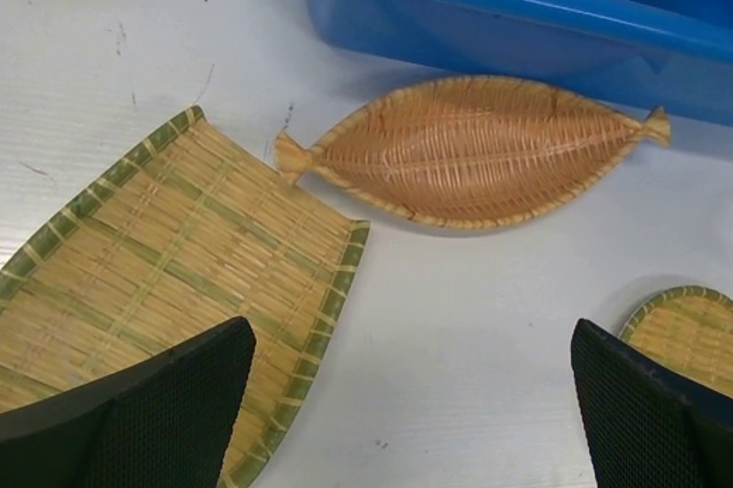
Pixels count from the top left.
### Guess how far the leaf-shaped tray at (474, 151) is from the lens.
404 millimeters

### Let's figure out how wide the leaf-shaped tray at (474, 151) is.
105 millimeters

